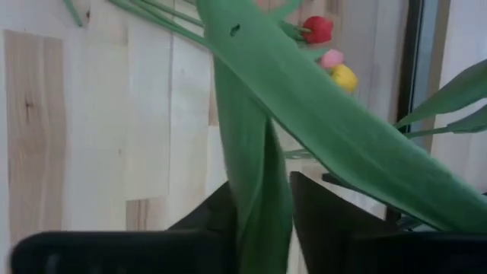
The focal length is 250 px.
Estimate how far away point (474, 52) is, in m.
0.303
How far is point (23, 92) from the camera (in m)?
0.203
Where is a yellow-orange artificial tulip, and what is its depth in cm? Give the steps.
Position in the image: (344, 76)
Endpoints: (334, 67), (355, 87)
Apparent size = √((355 − 334)² + (87 − 67)²) = 29 px
True size ≈ 4.1 cm
Depth = focal length × true size / apparent size = 250 × 4.1 / 29 = 35.3 cm
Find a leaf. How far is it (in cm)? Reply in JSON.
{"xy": [464, 90], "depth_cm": 14.1}
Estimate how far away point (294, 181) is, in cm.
9.7
